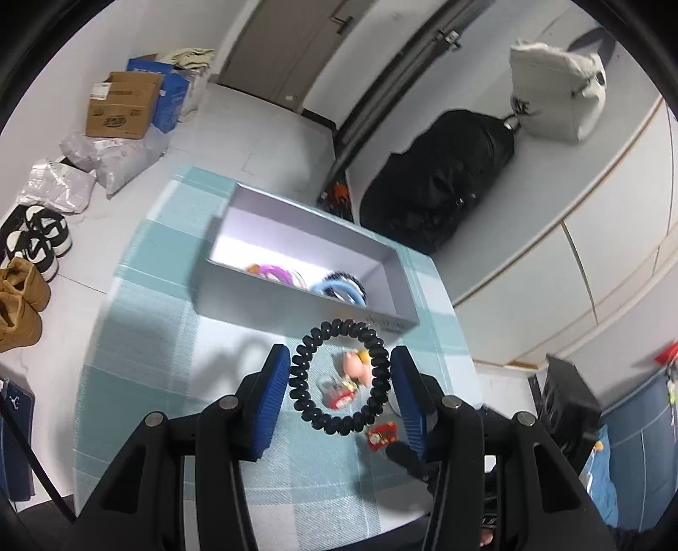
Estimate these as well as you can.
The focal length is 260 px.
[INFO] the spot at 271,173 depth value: 45.3 inches
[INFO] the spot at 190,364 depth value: 6.1 inches
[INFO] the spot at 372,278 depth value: 11.8 inches
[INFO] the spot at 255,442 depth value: 2.5 inches
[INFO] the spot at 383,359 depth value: 4.7 inches
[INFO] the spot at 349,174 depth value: 53.8 inches
